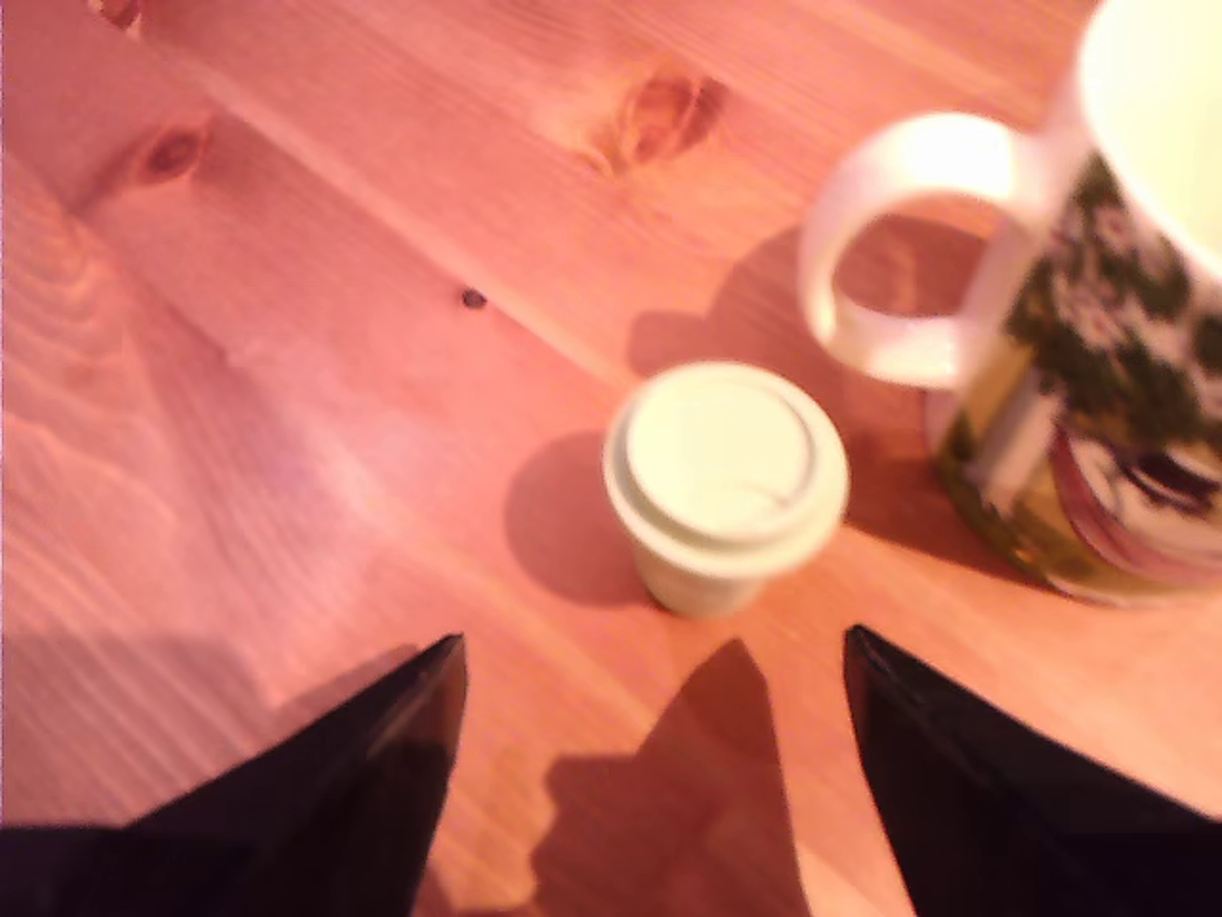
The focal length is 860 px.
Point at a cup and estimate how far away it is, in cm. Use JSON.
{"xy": [722, 459], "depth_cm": 12.8}
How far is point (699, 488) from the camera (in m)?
0.12
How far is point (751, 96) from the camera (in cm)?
22.9
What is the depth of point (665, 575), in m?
0.14
